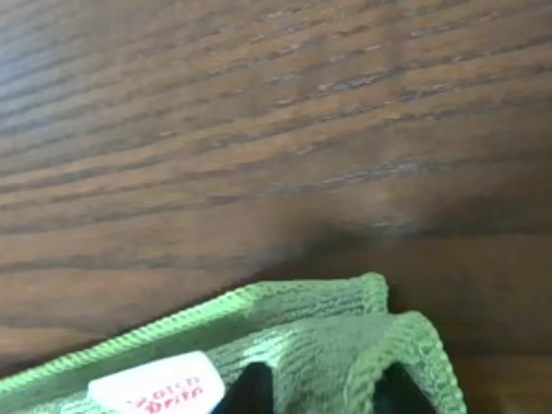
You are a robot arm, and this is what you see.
the spot at <41, 252> depth - 18.9 cm.
further back: the spot at <364, 135> or the spot at <71, 291> - The spot at <71, 291>.
spatial distance the spot at <364, 135> to the spot at <510, 379> - 6.2 cm.
lens-to-spot at <196, 2> distance - 17.1 cm.
